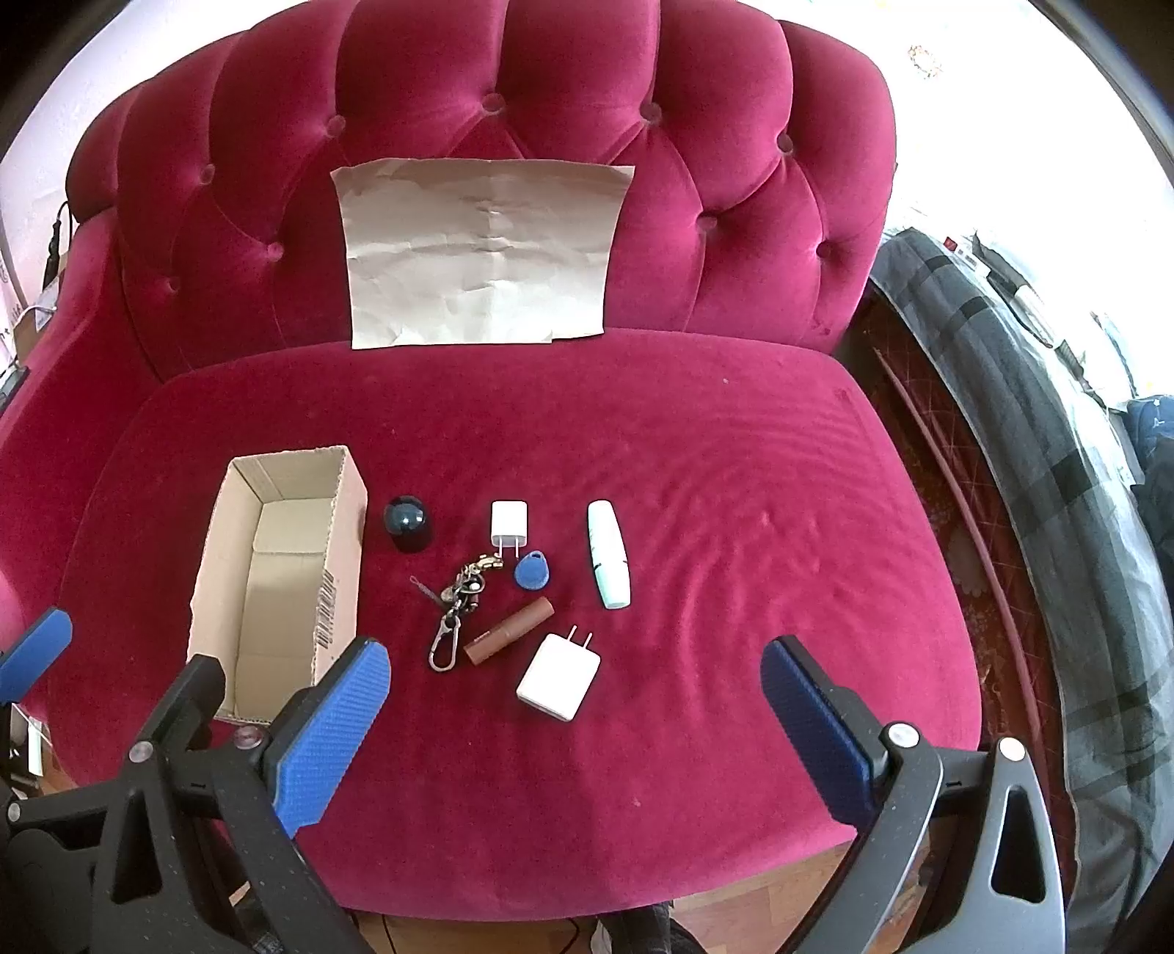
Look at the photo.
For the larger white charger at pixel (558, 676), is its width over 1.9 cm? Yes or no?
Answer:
Yes
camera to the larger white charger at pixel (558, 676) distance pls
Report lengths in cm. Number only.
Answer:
29
